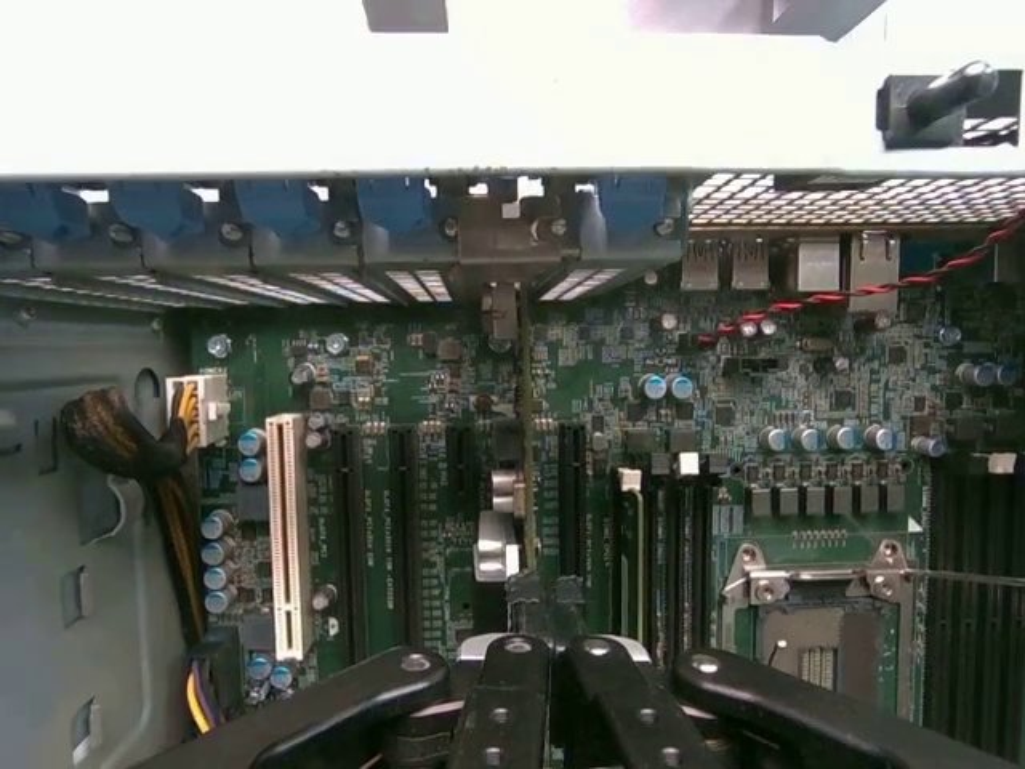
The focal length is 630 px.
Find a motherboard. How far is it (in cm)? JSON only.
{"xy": [724, 473], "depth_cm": 21.8}
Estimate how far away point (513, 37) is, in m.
0.077
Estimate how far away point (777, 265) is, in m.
0.219
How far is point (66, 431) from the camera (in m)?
0.159
